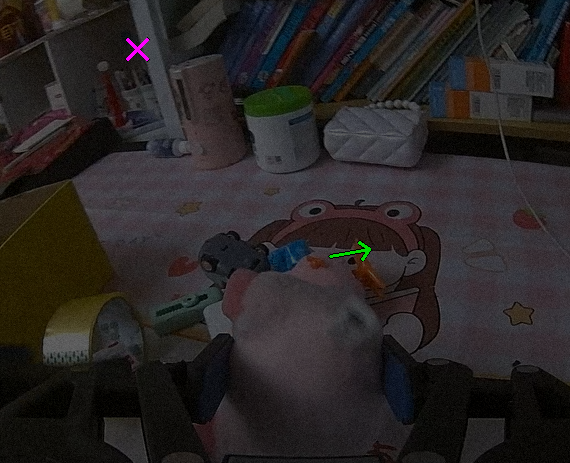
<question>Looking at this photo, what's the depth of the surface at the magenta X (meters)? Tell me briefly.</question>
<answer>1.012 meters, roughly.</answer>
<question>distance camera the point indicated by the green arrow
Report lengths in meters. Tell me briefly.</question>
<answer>0.386 meters or so.</answer>
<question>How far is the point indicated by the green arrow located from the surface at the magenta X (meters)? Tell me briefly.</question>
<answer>Best guess: 0.954 meters.</answer>
